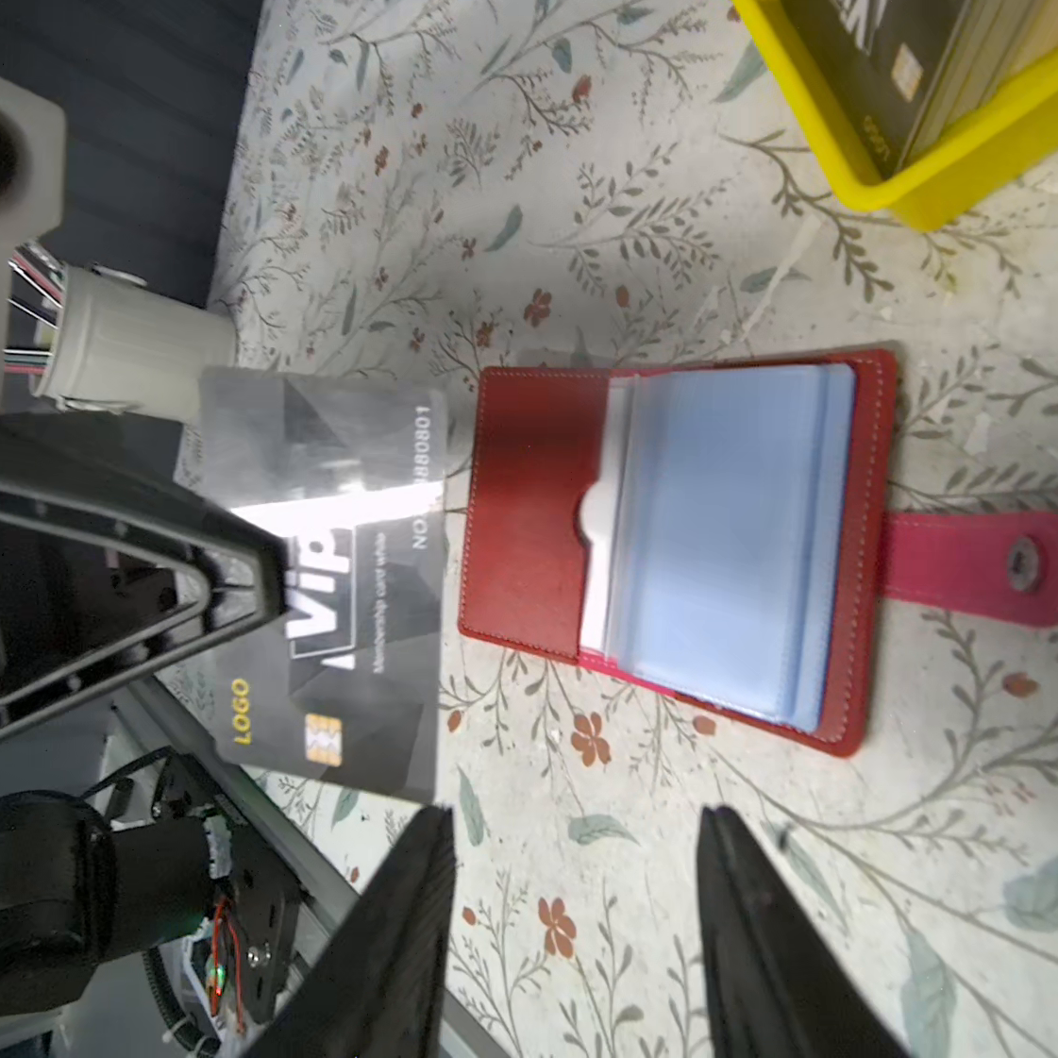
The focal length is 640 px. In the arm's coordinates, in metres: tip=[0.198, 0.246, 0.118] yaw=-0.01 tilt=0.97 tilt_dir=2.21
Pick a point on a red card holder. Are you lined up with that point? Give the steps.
Red card holder: at (543, 411)
Spot straight below the gripper: (839, 765)
Offset right in the image ≈ -0.096 m
Offset up in the image ≈ 0.111 m
Image right, in the arm's axes = (cos(yaw), sin(yaw)) = (cos(-0.01), sin(-0.01)) = (1.000, -0.010)
Image up, in the arm's axes = (-sin(yaw), cos(yaw)) = (0.010, 1.000)
Move = offset right * image right + offset up * image up = -0.096 * (1.000, -0.010) + 0.111 * (0.010, 1.000) = (-0.095, 0.112) m
Target = tip + move = (0.198, 0.246) + (-0.095, 0.112) = (0.103, 0.358) m
Distance to move = sqrt((-0.095)^2 + 0.112^2) = 0.147 m
Lined up (within 0.02 m)? 0.147 >= 0.02, so no
